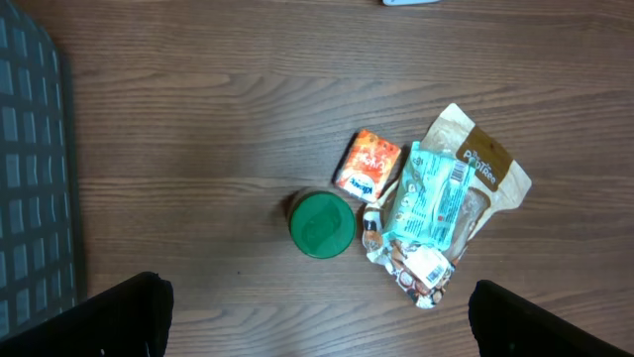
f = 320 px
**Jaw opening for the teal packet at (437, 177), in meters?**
Probably around 0.073 m.

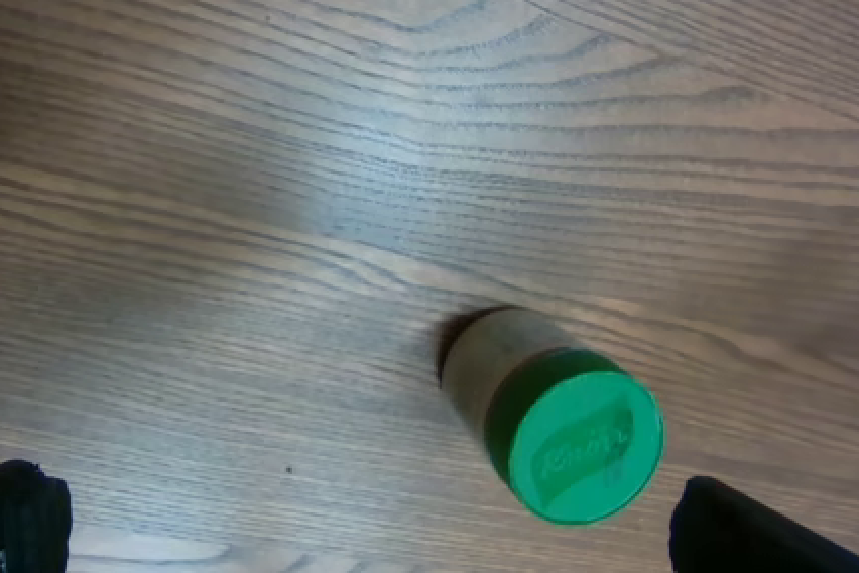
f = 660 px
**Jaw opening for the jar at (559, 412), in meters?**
Probably around 0.060 m.

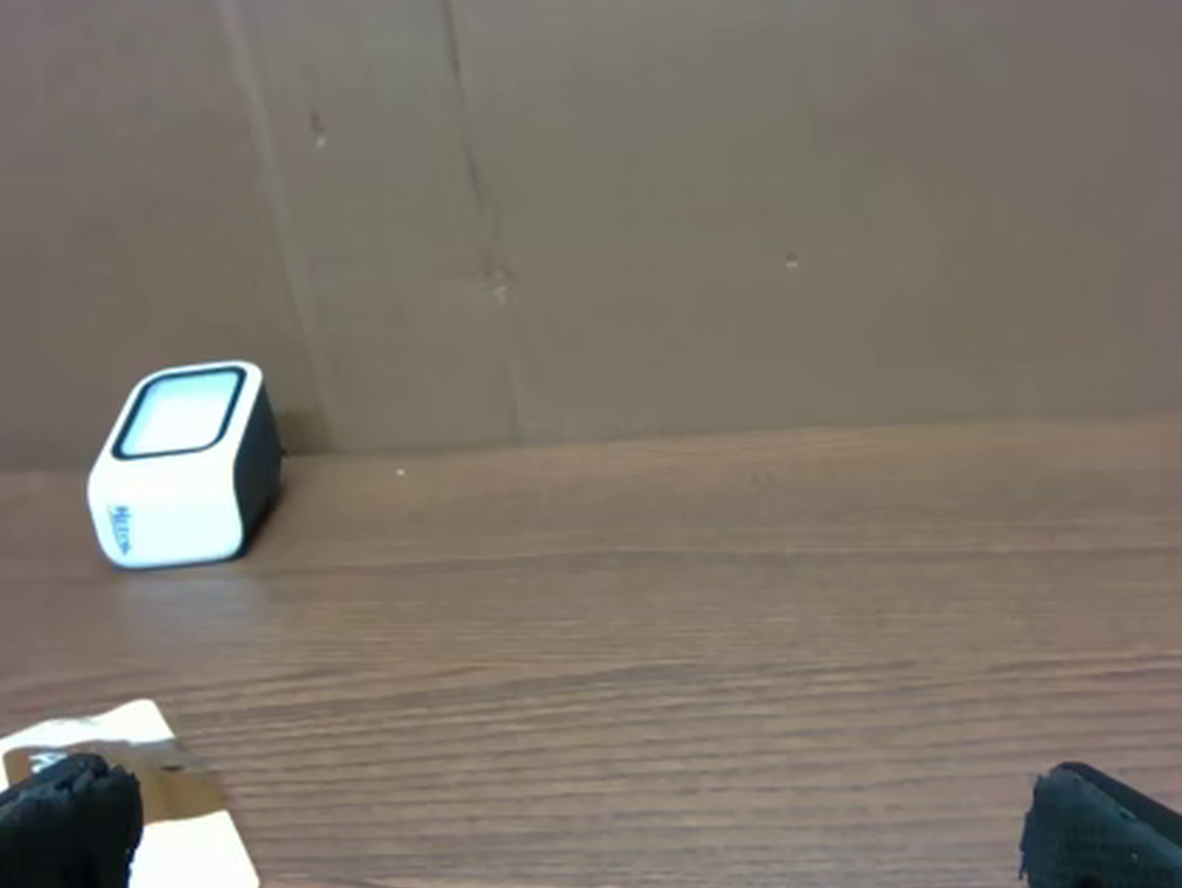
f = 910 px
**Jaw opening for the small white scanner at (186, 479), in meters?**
Probably around 0.117 m.

